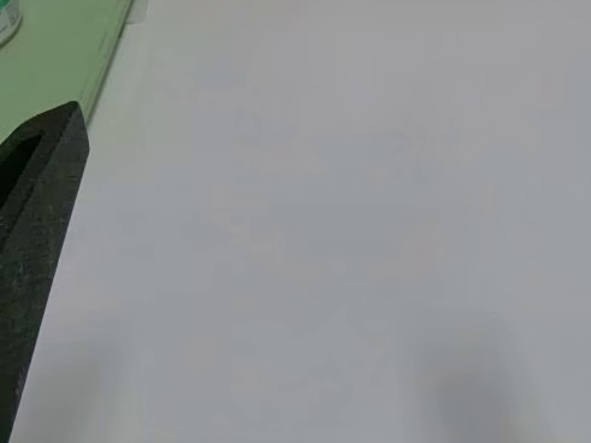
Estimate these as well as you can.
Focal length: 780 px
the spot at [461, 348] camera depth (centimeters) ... 21.6
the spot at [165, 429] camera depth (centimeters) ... 20.4
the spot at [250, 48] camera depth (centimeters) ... 31.7
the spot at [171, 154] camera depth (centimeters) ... 27.6
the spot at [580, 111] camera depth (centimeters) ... 28.3
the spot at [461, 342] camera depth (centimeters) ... 21.7
